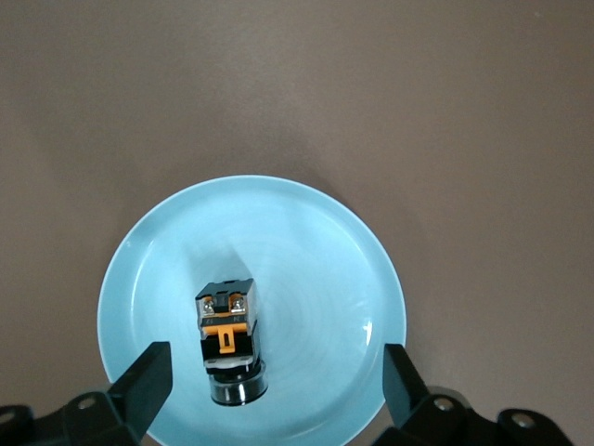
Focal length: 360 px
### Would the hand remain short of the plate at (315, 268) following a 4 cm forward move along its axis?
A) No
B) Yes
B)

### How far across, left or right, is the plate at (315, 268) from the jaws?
right by 2.0 cm

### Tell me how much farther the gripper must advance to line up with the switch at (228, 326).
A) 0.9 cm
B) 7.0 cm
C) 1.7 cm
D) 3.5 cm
D)

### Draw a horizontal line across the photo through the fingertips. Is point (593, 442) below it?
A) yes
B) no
A)

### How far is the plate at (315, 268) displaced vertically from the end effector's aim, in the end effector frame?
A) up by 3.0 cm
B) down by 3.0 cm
A)

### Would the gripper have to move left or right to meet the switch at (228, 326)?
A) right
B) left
B)

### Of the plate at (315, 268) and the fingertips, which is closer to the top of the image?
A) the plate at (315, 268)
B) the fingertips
A)

